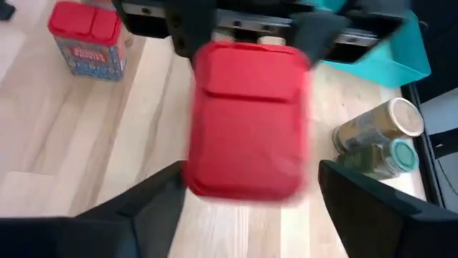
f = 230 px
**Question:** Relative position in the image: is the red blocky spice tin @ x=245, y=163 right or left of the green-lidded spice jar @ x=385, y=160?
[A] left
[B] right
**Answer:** A

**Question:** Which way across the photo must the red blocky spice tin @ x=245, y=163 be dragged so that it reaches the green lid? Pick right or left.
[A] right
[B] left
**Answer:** A

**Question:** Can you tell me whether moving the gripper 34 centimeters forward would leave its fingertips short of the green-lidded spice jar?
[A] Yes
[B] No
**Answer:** B

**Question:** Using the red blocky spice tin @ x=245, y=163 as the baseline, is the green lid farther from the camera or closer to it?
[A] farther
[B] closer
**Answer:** A

